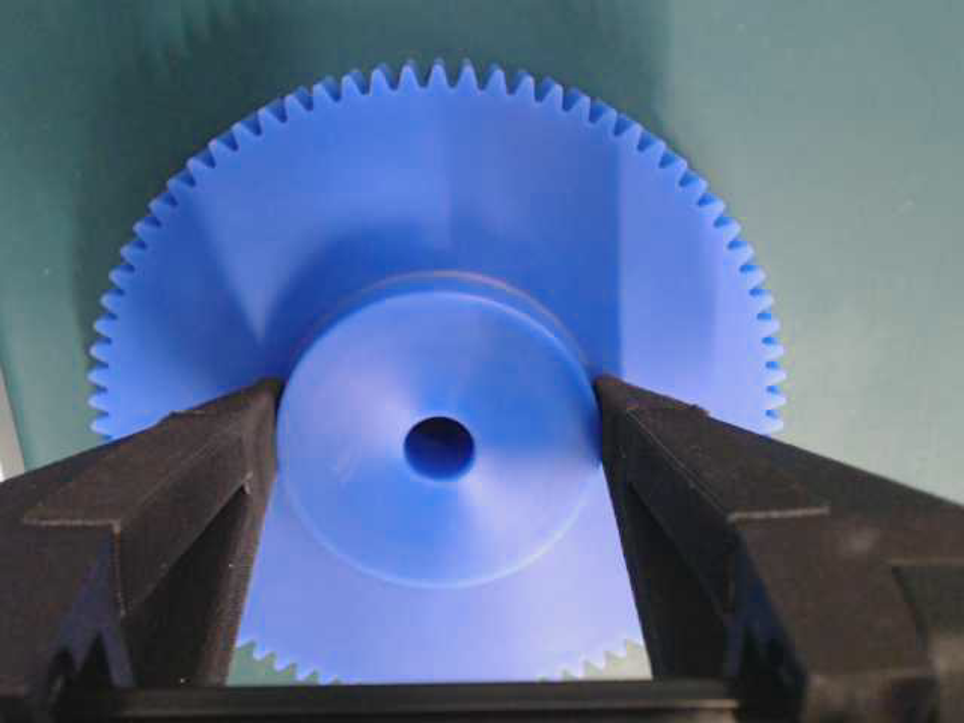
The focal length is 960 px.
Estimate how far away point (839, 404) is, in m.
0.193
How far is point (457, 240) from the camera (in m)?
0.161
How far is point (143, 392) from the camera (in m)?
0.169
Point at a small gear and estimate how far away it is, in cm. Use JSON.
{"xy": [437, 451], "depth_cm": 16.8}
